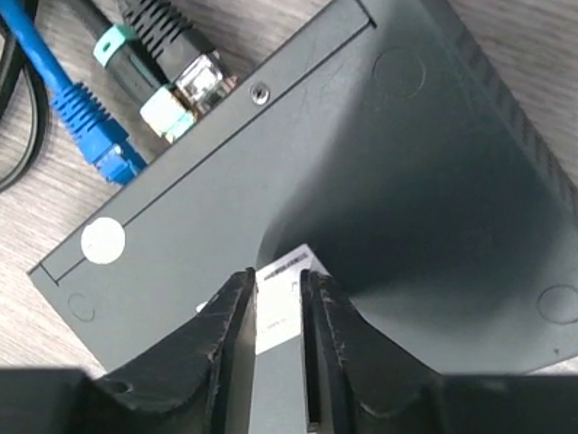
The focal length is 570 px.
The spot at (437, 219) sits 0.131 metres from the camera.
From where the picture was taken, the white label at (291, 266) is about 0.152 metres away.
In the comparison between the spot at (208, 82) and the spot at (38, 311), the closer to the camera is the spot at (208, 82).
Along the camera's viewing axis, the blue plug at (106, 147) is 0.169 metres out.
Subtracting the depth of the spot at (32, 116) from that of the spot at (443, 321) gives -0.052 metres.
